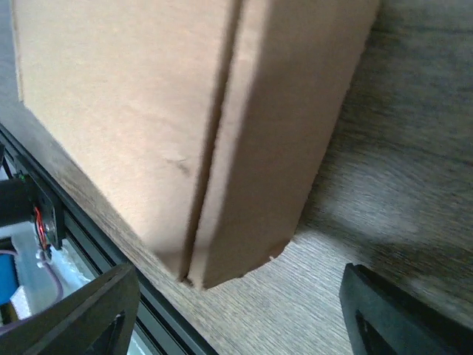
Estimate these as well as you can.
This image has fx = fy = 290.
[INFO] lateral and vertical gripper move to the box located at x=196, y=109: 1.1 centimeters left / 5.8 centimeters up
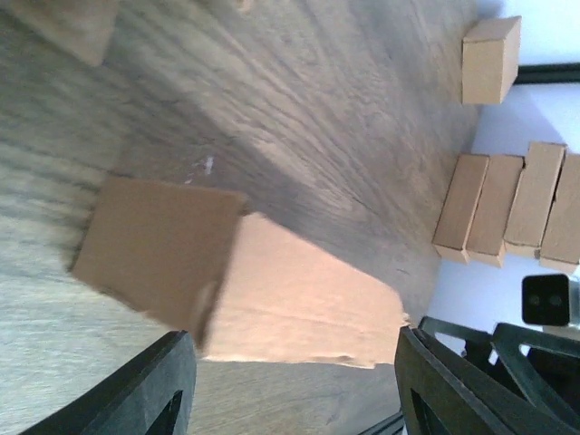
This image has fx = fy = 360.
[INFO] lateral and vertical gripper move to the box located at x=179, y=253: 4.2 centimeters left / 0.7 centimeters up
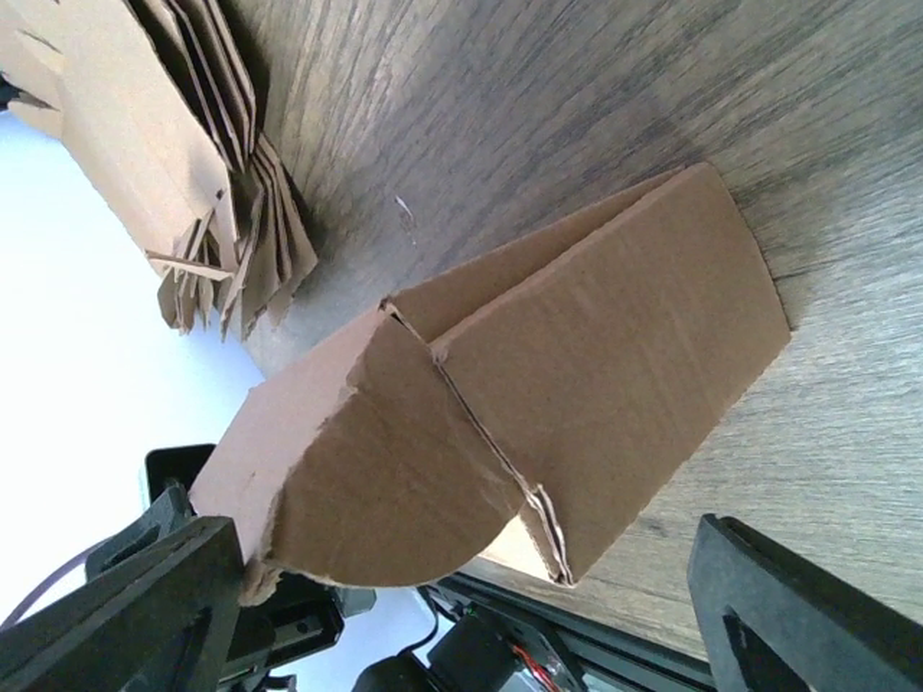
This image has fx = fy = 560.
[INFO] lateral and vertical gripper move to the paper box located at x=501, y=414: 0.5 centimeters right / 2.0 centimeters up
